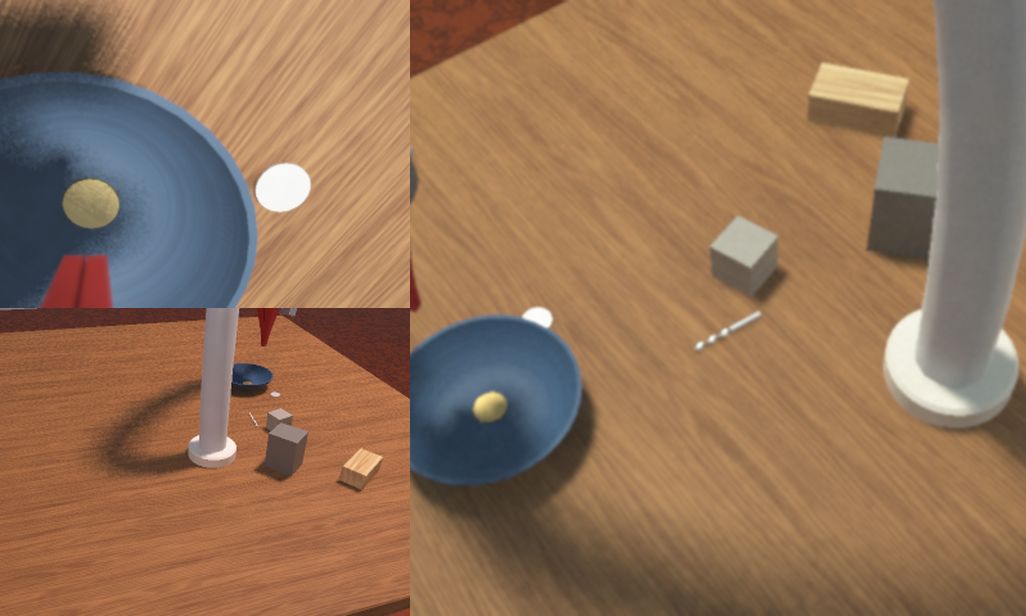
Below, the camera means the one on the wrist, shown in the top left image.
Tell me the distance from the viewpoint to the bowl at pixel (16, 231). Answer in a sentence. The camera is 0.175 metres from the bowl at pixel (16, 231).
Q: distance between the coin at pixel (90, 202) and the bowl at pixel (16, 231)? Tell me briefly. Estimated: 0.036 metres.
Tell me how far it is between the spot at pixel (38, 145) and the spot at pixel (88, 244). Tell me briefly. Around 0.050 metres, point to point.
